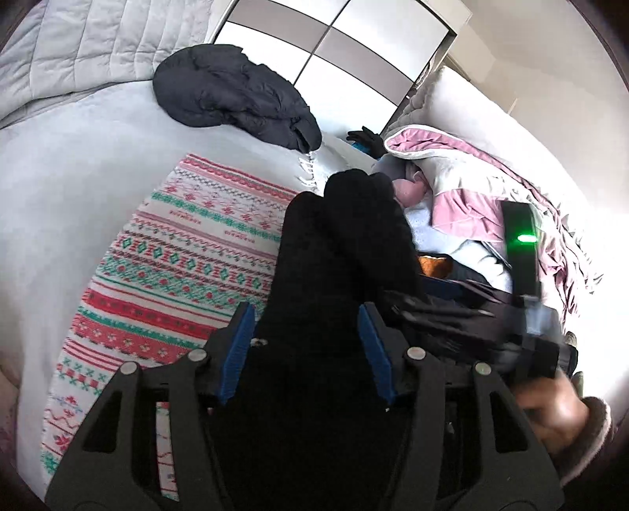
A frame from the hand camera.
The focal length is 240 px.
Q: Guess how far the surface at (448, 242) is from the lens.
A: 424 mm.
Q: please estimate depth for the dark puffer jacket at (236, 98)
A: 439 mm.
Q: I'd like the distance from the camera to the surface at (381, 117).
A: 1732 mm.
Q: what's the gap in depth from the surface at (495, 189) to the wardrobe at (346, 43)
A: 925 mm.
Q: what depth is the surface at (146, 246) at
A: 197 mm.
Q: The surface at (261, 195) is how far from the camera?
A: 381 mm.
